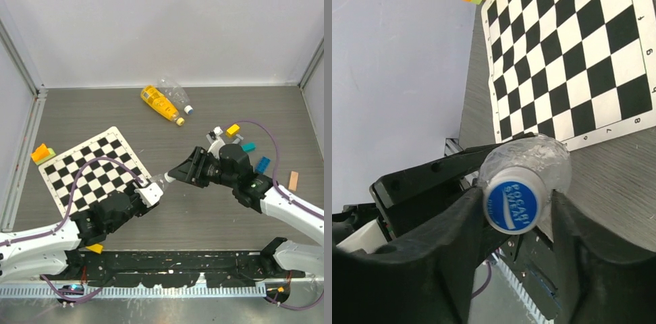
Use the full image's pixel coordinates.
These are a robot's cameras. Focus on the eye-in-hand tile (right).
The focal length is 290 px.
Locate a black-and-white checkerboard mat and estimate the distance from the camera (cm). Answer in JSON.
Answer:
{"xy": [572, 68], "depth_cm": 36.0}

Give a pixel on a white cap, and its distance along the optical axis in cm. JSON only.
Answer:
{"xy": [517, 206], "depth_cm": 13.7}

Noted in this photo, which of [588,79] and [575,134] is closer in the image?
[588,79]

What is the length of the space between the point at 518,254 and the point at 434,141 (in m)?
0.410

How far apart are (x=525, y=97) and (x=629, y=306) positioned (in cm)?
43.0

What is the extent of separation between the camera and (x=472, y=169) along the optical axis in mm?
232

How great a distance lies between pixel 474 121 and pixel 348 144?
302 mm

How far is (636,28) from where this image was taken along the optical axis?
0.904 ft

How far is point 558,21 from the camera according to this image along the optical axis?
1.241ft

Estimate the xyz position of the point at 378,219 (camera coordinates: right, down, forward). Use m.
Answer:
(-0.083, 0.042, 0.221)

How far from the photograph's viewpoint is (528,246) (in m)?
0.461

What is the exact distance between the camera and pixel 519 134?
18.71 inches

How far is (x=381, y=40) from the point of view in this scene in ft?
2.107

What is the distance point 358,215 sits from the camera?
0.327m

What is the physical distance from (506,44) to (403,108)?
1.068 ft

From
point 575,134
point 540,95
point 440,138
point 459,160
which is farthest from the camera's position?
point 440,138

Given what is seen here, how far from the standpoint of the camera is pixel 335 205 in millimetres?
741

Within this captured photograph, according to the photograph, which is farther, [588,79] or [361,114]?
[361,114]

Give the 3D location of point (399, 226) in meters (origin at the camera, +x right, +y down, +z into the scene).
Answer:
(-0.067, 0.046, 0.214)
